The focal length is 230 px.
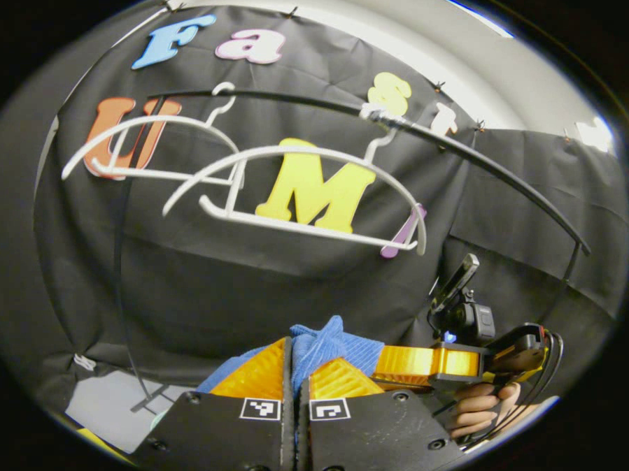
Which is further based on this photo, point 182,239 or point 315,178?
point 315,178

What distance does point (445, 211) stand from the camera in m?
0.774

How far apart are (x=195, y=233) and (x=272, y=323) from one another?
1.554 ft

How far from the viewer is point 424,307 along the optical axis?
0.949 meters

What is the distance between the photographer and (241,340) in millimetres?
766

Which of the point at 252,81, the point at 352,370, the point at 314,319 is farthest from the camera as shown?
the point at 314,319

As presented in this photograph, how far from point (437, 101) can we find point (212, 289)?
1184 millimetres

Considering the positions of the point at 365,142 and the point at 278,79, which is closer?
the point at 278,79

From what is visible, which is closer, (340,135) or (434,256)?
(340,135)

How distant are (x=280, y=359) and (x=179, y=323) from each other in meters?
0.781

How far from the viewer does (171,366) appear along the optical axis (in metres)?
0.716

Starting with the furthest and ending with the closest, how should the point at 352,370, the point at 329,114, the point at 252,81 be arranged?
the point at 329,114
the point at 252,81
the point at 352,370

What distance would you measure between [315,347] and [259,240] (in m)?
0.560

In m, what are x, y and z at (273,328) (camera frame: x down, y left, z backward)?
(0.405, 0.155, -0.783)

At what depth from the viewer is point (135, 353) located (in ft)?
2.072

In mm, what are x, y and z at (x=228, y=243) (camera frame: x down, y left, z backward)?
(25, 247, -609)

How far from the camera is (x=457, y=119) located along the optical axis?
69.8 centimetres

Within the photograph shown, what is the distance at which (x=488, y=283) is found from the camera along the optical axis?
2.354ft

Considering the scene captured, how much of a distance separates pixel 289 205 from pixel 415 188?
46.7 cm

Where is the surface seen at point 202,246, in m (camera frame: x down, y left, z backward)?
(0.034, 0.318, -0.580)

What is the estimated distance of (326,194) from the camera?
2.214ft

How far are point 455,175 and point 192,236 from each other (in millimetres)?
947

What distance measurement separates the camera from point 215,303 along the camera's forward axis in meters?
0.661
